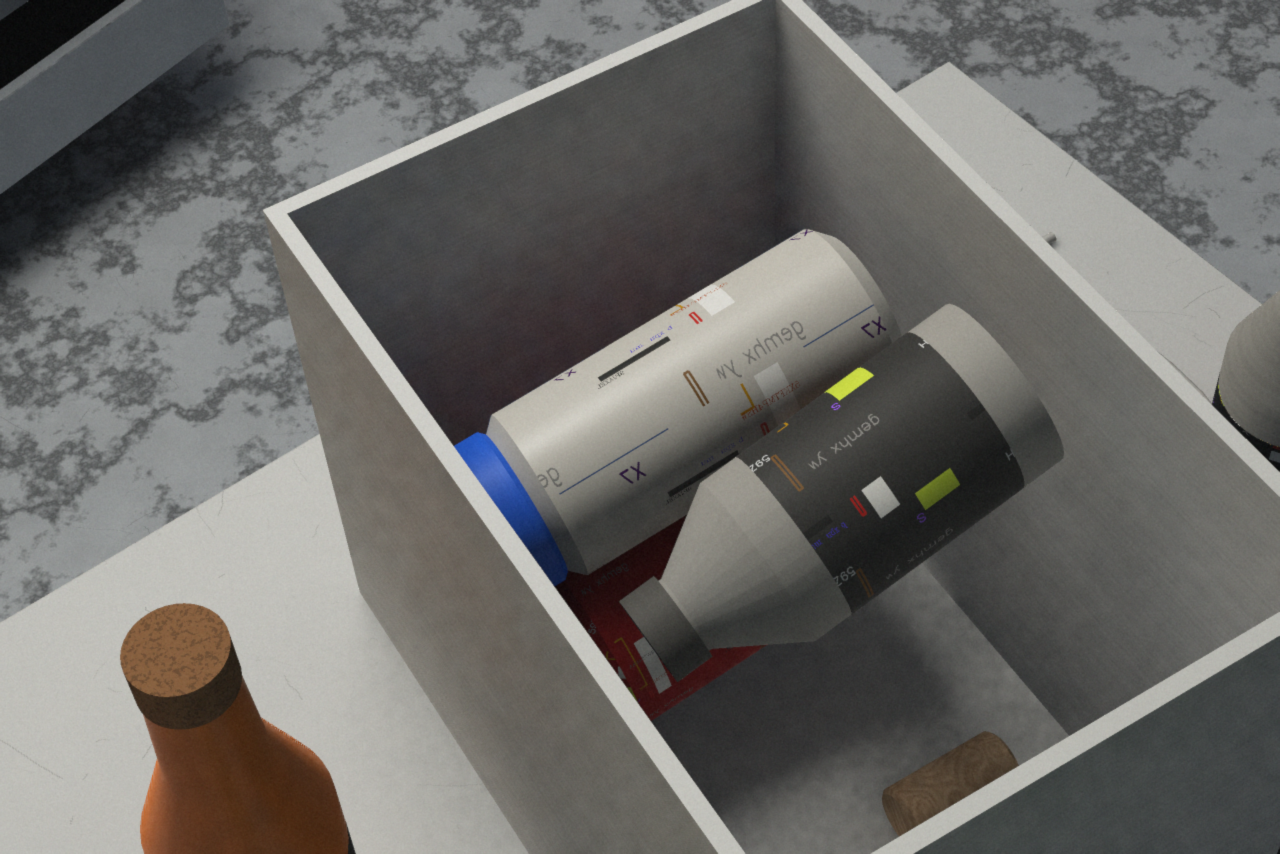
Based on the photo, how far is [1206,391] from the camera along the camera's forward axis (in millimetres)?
941

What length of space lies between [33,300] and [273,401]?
249mm

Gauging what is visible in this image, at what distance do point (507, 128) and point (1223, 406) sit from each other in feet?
0.912

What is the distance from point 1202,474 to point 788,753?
231 millimetres

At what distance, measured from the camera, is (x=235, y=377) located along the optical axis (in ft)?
6.103

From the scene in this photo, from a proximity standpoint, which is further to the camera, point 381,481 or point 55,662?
point 55,662

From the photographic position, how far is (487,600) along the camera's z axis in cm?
68.7

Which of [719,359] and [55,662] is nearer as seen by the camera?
[719,359]

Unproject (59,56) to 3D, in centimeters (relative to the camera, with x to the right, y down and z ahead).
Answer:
(-47.0, -30.0, 181.8)

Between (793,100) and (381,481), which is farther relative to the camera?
(793,100)

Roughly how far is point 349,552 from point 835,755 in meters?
0.216

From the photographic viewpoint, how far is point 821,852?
2.670 ft

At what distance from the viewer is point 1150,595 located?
0.732 m

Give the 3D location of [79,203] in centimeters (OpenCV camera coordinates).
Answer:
(-49.8, -19.8, 199.4)

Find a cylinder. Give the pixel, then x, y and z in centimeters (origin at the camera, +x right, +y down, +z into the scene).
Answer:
(946, 781), at (10.9, 12.7, 80.1)

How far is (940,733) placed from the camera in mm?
842

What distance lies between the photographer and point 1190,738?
62.6cm

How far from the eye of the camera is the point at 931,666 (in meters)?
0.860
